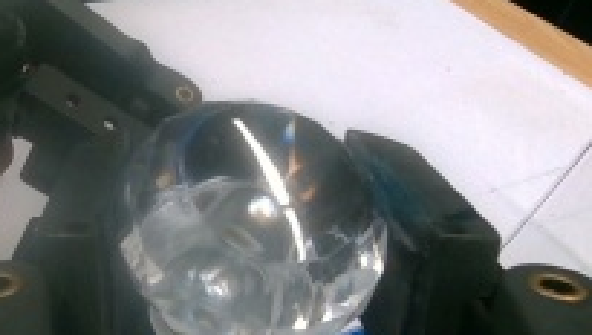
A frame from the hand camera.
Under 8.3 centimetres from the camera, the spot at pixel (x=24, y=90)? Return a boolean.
False

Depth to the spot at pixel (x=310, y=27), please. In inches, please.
I'd say 18.9 inches.

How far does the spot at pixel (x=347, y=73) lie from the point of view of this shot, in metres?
Depth: 0.434 metres.

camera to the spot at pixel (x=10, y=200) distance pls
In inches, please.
It's 11.2 inches away.

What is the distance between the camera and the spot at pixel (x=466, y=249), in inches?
Depth: 3.1 inches.

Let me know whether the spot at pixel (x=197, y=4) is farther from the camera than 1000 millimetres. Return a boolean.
False

